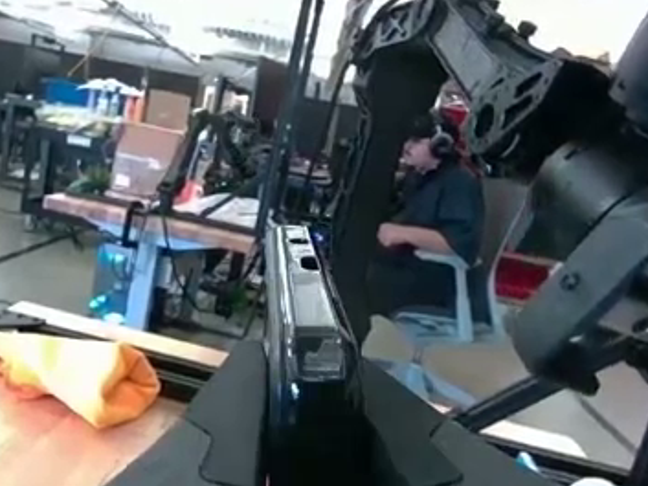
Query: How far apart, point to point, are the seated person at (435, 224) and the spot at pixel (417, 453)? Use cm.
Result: Somewhere around 255.1 centimeters.
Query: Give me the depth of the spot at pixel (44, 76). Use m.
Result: The depth is 4.557 meters.
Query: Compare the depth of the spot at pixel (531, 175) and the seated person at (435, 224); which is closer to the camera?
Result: The spot at pixel (531, 175).
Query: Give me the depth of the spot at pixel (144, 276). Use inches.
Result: Close to 94.0 inches.
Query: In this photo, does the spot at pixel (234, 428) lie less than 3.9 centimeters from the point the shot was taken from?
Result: No
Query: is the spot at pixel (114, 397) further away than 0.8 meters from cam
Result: No
